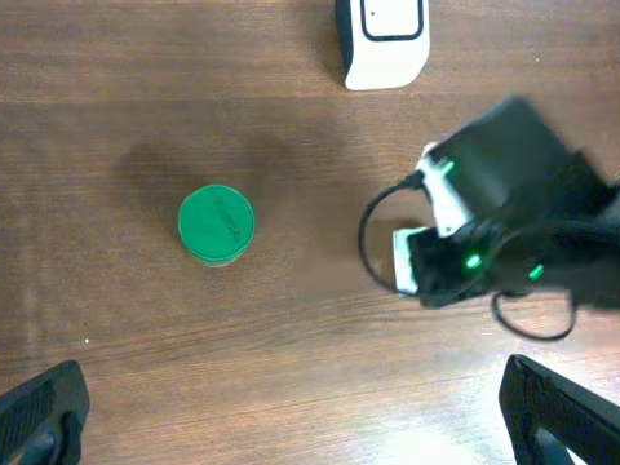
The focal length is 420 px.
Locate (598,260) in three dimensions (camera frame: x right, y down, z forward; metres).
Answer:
(0.139, 0.013, 0.206)

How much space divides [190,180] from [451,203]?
275 millimetres

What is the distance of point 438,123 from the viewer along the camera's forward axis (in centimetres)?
52.6

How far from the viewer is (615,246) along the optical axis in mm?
204

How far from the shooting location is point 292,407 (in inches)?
16.95

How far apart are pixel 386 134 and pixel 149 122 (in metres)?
0.27

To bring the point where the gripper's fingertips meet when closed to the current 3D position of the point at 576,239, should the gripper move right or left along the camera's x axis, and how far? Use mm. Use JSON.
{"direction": "right", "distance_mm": 142}

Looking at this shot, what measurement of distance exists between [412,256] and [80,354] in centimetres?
32.3

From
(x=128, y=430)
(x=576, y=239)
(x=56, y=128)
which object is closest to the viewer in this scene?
(x=576, y=239)

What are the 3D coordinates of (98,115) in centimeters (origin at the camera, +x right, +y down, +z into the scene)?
(-22.2, -12.3, 43.1)

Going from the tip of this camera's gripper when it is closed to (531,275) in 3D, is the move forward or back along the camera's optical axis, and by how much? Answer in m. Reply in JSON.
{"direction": "forward", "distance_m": 0.163}

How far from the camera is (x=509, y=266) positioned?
27.4 centimetres

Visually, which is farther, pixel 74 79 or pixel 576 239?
pixel 74 79

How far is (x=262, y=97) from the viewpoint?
47.7 centimetres

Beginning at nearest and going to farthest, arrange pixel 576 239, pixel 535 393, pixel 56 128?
pixel 535 393 < pixel 576 239 < pixel 56 128

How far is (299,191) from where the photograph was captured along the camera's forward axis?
0.47 meters

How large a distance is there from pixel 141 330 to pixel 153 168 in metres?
0.17

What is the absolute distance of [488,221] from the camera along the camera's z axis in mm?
263

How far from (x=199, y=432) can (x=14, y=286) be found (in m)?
0.23

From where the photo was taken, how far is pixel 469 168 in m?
0.26

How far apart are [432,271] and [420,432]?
0.697 feet

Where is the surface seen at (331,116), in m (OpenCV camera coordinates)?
(0.025, -0.135, 0.493)

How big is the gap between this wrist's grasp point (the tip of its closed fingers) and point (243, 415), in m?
0.36

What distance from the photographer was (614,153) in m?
0.58

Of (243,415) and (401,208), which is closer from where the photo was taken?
(243,415)

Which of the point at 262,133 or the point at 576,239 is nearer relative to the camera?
the point at 576,239

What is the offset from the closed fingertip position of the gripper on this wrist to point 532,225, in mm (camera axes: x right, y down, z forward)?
(130, -38, 146)
